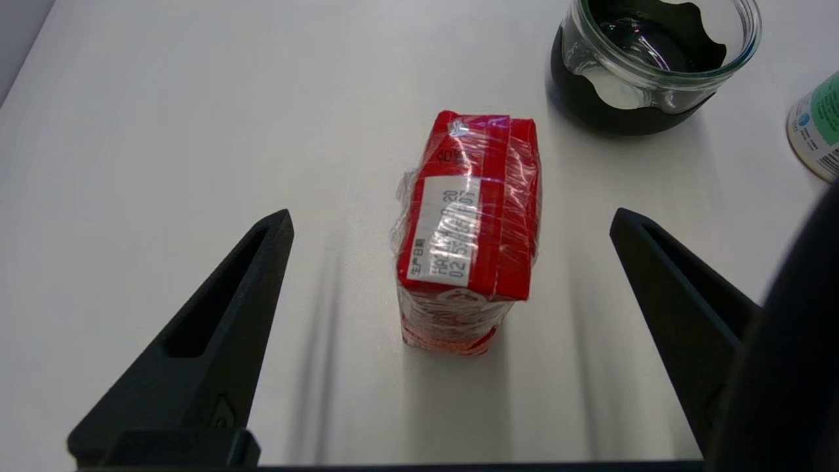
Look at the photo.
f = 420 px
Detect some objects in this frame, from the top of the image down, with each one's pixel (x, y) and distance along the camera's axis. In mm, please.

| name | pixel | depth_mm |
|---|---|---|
| glass jar | [622, 67] | 169 |
| red carton box | [467, 231] | 94 |

